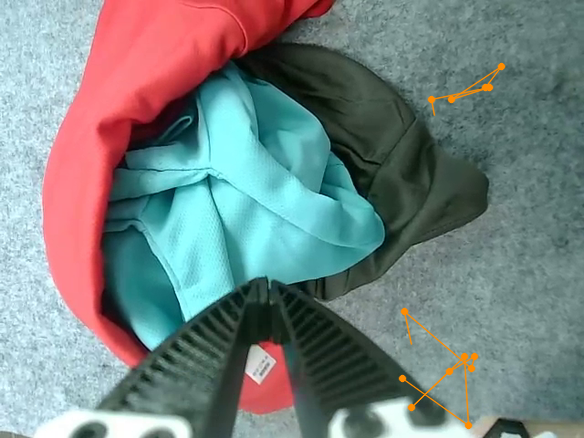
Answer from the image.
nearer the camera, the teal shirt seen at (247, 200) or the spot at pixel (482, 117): teal shirt seen at (247, 200)
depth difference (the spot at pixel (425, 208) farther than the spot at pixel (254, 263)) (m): 0.03
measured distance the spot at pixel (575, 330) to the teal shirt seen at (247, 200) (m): 0.20
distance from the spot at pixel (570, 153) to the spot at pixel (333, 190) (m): 0.13
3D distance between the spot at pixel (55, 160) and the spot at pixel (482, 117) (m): 0.23
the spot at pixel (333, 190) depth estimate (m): 0.22
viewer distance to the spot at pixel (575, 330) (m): 0.23
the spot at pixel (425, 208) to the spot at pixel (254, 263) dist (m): 0.10
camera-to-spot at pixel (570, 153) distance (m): 0.23
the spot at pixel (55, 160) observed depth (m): 0.21
